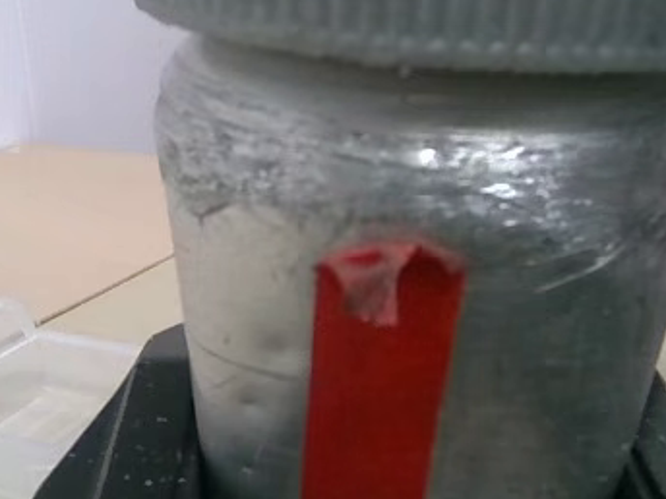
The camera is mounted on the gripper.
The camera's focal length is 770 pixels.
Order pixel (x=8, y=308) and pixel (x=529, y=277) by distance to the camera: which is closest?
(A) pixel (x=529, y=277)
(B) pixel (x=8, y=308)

(A) pixel (x=529, y=277)

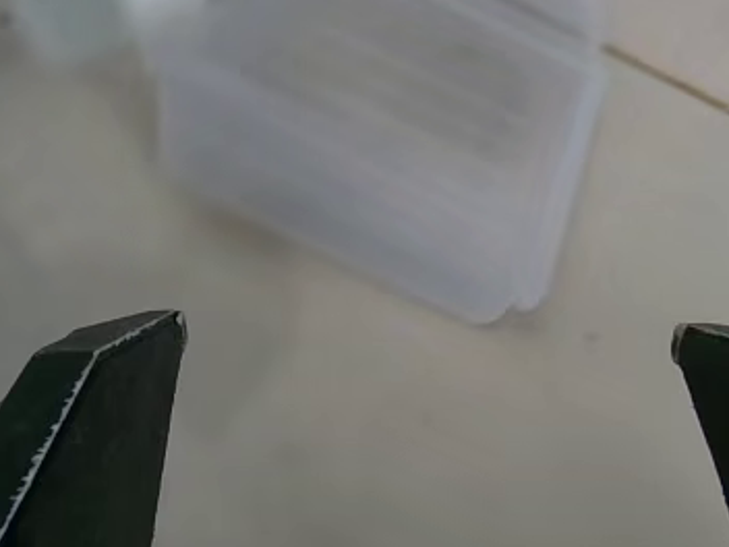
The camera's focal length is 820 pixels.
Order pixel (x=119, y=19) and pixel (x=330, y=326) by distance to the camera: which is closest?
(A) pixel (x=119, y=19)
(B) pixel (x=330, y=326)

(A) pixel (x=119, y=19)

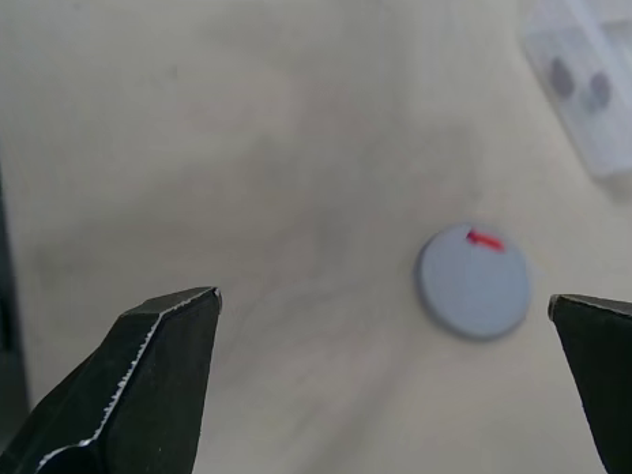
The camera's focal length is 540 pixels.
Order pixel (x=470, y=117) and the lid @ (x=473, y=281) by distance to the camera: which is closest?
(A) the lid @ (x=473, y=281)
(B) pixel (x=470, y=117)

(A) the lid @ (x=473, y=281)

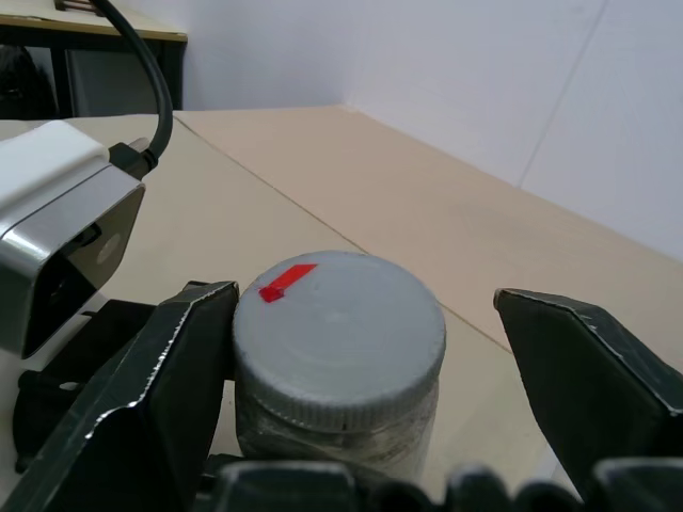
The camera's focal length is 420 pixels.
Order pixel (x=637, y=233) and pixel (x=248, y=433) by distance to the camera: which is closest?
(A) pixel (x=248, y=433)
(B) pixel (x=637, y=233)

(A) pixel (x=248, y=433)

